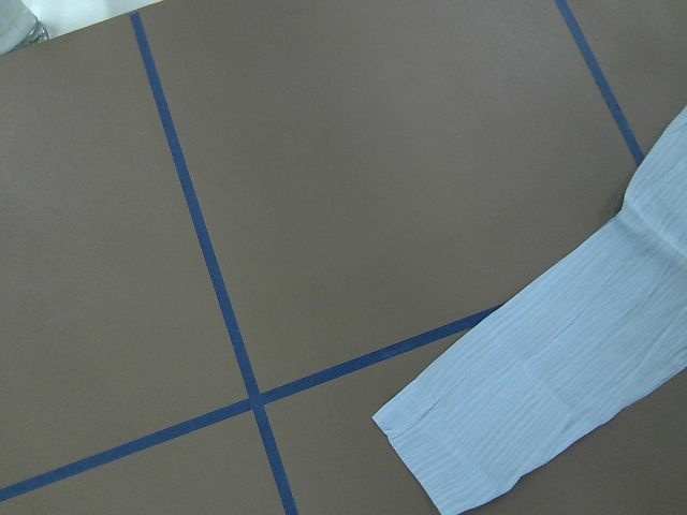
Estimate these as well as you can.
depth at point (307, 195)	0.459 meters
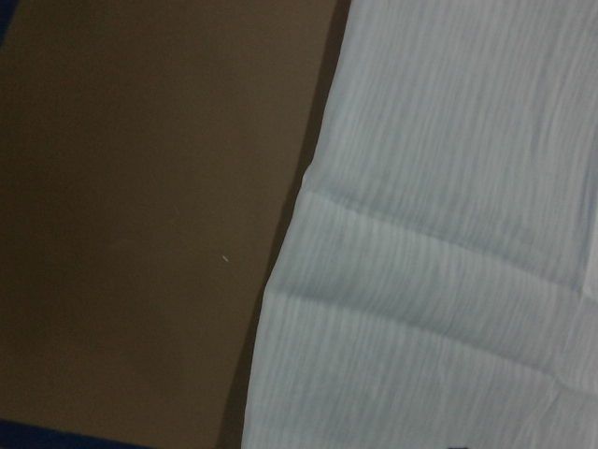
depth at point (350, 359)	0.181 meters
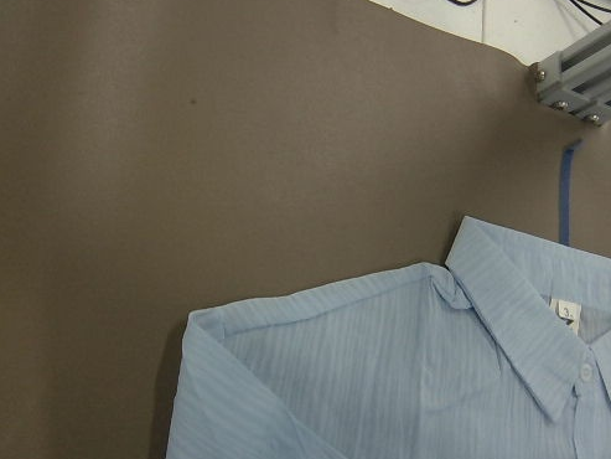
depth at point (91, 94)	0.303 meters
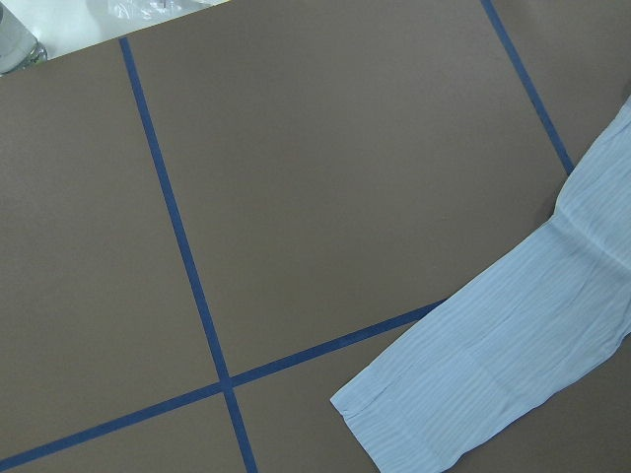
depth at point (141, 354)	0.445 meters
